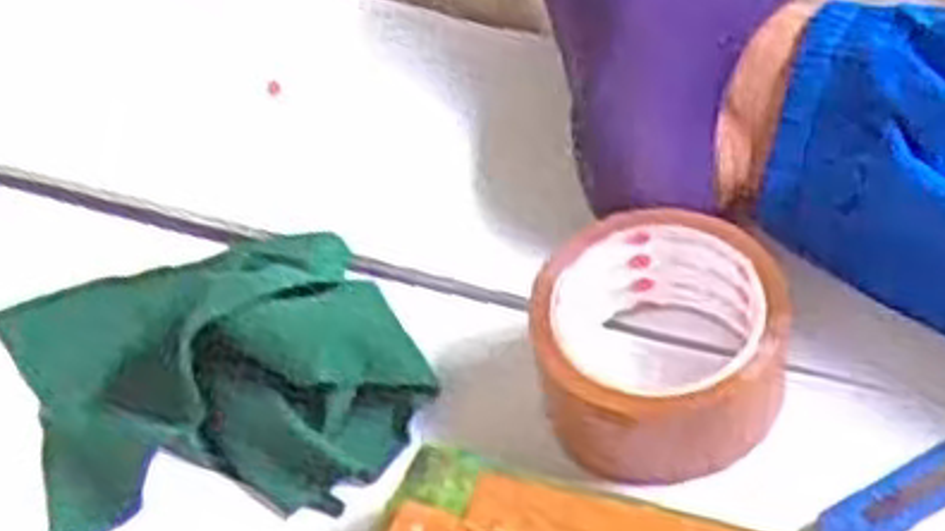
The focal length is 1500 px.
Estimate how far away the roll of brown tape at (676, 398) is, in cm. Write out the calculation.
Opposite edges: (659, 208), (659, 485)
True size: about 10.7 cm
Apparent size = 485 - 208 = 277 px
Distance from the camera = focal length * true size / apparent size = 1500 * 10.7 / 277 = 57.9 cm
